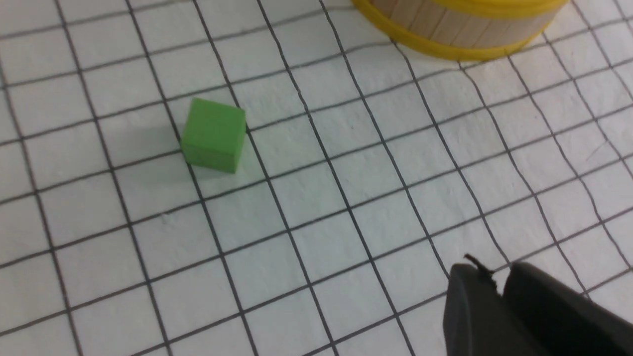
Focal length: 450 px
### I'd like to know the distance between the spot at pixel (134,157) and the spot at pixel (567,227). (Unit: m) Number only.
0.321

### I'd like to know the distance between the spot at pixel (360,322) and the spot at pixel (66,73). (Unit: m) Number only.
0.268

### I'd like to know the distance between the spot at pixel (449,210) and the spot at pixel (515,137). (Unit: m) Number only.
0.090

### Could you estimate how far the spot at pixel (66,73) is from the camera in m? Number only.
0.324

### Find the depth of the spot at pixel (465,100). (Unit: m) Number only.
0.364

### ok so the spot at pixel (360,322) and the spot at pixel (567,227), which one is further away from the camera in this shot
spot at pixel (567,227)

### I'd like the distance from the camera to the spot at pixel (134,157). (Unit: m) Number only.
0.312

